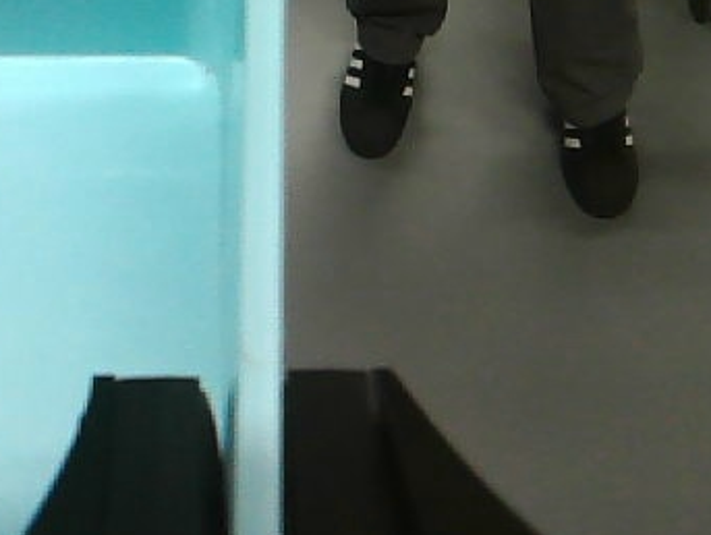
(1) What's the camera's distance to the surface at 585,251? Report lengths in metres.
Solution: approximately 1.43 metres
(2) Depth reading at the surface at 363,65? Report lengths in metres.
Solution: approximately 1.48 metres
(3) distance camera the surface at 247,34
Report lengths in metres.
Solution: approximately 0.13 metres
